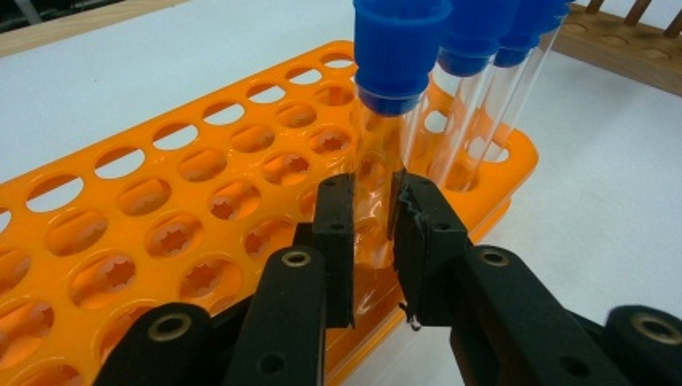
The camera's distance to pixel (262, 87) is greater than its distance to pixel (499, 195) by 4.0 centimeters.
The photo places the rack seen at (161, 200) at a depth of 12.6 centimeters.
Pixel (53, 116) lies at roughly 22.3 centimeters from the camera.
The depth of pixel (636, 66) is 26.0 centimeters.
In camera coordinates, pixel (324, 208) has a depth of 8.5 centimeters.
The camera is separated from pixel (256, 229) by 11.6 centimeters.
